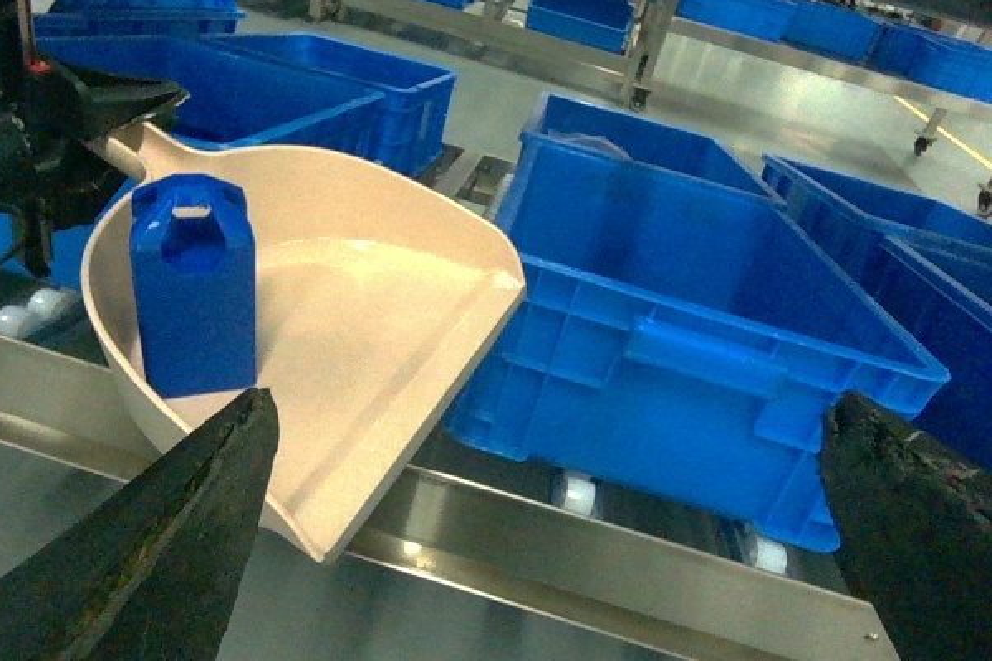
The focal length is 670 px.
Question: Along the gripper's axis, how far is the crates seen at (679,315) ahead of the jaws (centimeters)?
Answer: 29.4 centimeters

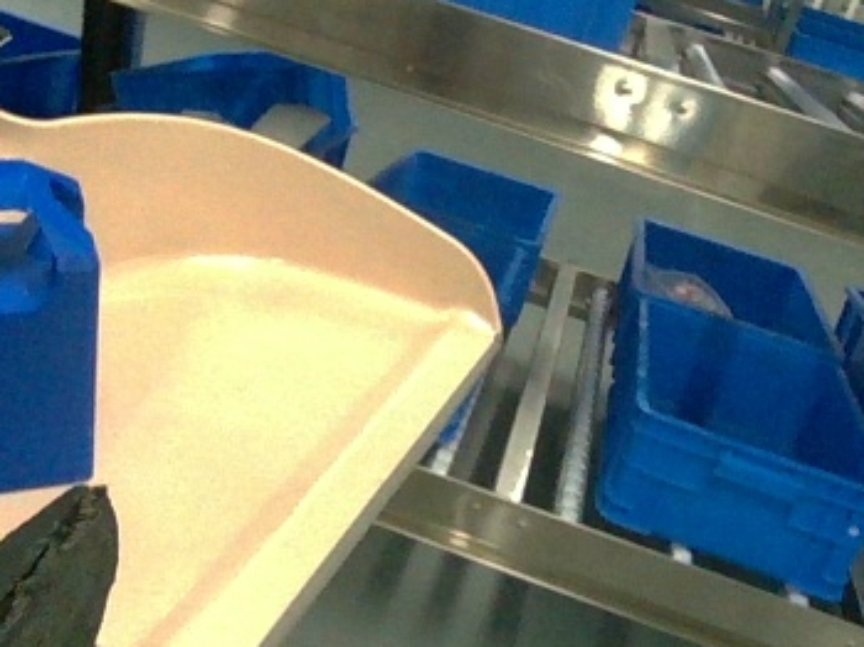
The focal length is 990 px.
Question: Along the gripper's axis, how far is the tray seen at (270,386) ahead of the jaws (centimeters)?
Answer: 21.2 centimeters

